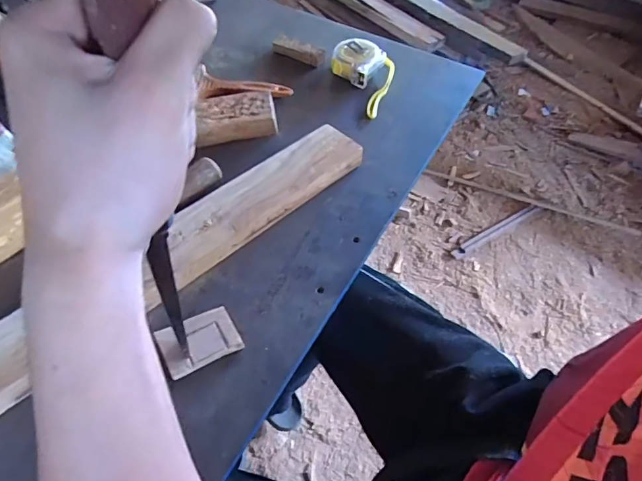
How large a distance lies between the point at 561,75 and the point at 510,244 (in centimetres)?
98.1

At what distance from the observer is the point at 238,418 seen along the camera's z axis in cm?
34.7

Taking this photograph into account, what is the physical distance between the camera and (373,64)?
61.4 cm

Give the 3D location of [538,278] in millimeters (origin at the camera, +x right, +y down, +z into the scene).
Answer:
(659, 115, 1318)

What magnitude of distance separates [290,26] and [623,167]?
56.30 inches

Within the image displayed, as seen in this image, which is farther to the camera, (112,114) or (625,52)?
(625,52)

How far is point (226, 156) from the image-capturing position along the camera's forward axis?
0.528 m

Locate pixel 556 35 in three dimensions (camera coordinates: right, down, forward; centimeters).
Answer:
(108.4, -94.1, 200.1)

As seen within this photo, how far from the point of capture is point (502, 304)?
4.130ft

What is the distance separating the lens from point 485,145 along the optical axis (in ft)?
5.515

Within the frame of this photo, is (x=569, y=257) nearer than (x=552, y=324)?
No

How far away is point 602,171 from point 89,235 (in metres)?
1.819

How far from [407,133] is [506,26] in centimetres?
197.8

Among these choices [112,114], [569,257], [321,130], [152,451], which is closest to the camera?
[112,114]

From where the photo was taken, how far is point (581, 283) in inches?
51.34

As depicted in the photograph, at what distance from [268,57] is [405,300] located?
39.4 cm

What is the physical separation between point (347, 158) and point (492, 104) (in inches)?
62.14

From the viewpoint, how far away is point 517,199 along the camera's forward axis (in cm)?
150.3

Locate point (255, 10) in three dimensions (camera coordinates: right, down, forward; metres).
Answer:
(-0.106, -0.376, 0.737)

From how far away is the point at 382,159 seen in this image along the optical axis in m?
0.526

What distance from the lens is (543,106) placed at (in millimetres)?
1788

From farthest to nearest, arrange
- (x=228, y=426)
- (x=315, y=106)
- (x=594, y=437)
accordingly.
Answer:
(x=315, y=106), (x=228, y=426), (x=594, y=437)

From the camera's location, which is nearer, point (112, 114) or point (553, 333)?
point (112, 114)
